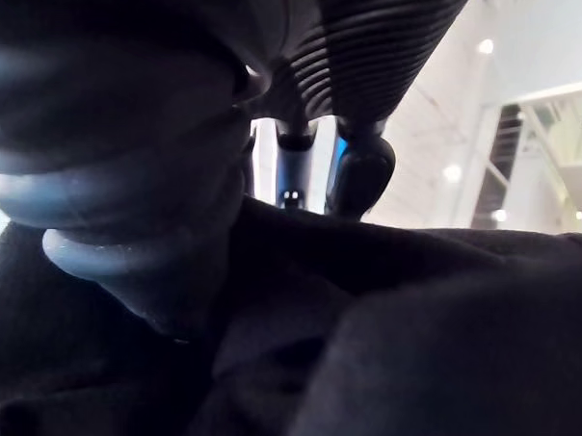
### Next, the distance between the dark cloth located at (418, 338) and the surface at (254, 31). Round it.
Approximately 7 centimeters.

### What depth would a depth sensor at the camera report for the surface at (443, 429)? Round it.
6 centimeters or so.

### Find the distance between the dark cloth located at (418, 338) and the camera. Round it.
I'd say 6 centimeters.

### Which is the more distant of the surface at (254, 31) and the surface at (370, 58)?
I think the surface at (370, 58).

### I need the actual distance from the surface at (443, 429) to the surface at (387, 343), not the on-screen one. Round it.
Close to 2 centimeters.

